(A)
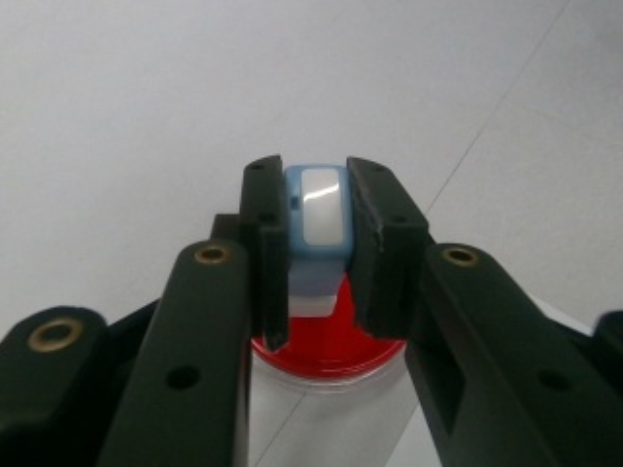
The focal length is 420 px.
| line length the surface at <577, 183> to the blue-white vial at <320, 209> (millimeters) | 157 |
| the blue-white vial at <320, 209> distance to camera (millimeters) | 106 |
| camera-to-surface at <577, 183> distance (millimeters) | 203 |
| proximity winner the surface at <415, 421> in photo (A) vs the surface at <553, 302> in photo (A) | surface at <415, 421> in photo (A) |
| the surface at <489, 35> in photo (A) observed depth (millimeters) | 254 |
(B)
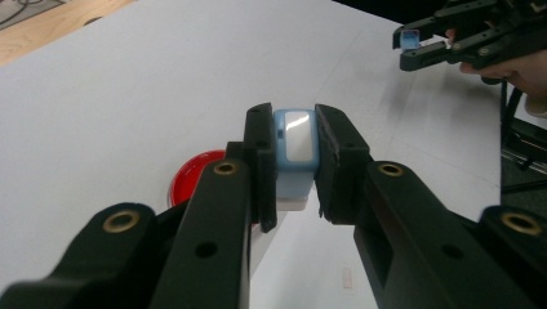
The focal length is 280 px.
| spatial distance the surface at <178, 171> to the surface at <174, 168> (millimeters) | 23 |
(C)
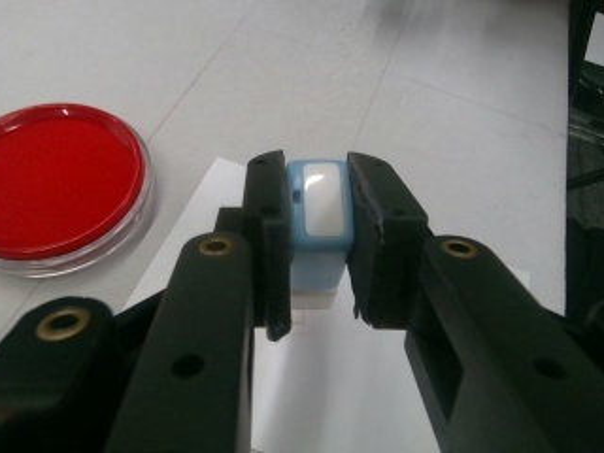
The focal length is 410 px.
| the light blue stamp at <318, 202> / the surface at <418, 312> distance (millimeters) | 36 |
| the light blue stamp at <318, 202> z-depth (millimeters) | 103 |
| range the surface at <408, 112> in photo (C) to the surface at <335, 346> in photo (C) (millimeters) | 136 |
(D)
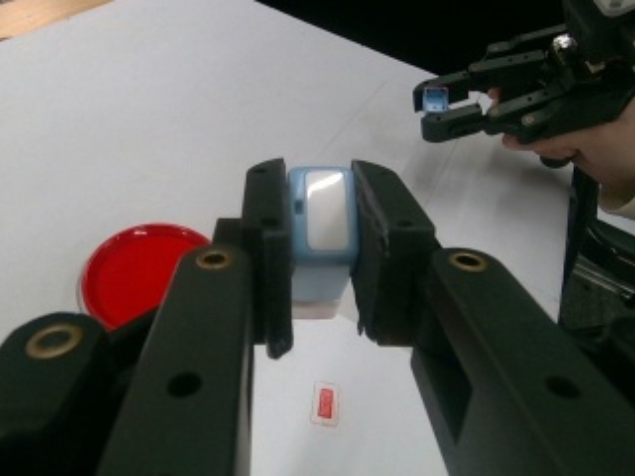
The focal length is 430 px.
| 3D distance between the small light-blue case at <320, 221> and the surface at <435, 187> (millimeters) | 272 |
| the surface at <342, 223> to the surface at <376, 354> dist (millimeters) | 159 |
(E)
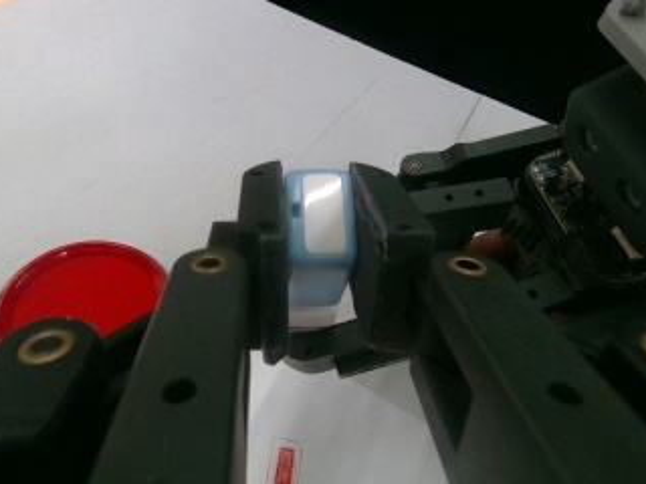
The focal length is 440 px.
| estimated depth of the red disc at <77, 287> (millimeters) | 194 |
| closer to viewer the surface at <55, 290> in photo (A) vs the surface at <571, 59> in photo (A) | surface at <55, 290> in photo (A) |
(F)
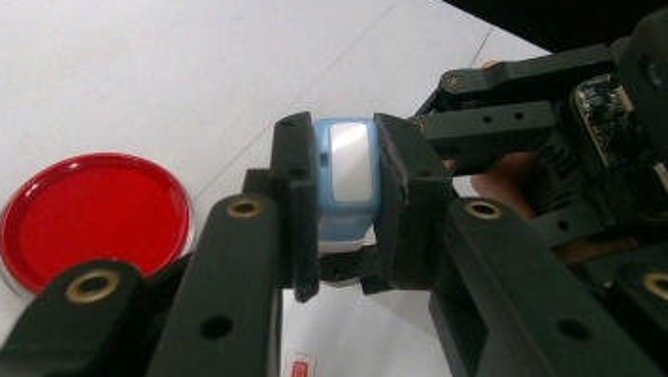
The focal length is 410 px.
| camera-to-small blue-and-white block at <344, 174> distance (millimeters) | 102 |
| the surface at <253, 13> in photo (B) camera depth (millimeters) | 403 |
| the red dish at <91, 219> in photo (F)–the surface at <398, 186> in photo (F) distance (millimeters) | 149 |
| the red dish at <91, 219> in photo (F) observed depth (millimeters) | 174 |
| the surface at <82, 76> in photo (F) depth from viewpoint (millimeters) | 237 |
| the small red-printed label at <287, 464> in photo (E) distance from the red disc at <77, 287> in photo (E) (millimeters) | 123 |
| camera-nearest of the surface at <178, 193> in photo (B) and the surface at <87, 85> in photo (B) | surface at <178, 193> in photo (B) |
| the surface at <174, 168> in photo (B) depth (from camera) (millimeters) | 240 |
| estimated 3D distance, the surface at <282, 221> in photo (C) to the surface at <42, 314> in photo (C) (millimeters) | 45 |
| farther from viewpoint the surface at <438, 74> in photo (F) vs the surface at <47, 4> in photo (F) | surface at <438, 74> in photo (F) |
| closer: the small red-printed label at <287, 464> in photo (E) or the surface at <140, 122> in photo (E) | small red-printed label at <287, 464> in photo (E) |
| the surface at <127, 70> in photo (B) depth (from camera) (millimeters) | 303 |
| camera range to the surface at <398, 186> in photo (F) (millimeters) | 88 |
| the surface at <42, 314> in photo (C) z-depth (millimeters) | 60 |
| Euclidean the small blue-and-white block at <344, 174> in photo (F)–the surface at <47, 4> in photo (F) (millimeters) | 281 |
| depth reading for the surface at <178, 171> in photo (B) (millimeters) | 219 |
